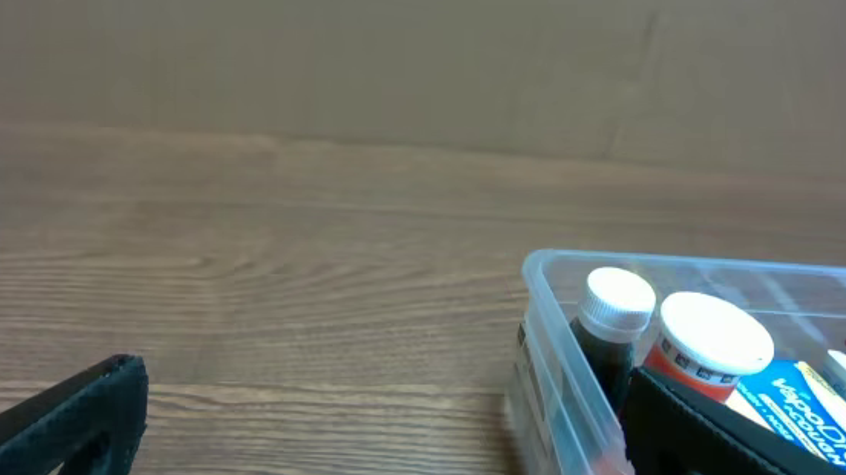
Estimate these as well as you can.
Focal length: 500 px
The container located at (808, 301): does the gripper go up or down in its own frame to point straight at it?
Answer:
Down.
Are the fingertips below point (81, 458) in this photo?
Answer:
No.
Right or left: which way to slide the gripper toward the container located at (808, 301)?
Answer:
Right.
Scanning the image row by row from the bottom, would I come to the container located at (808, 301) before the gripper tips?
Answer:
No.
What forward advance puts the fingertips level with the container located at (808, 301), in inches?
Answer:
Around 7 in.
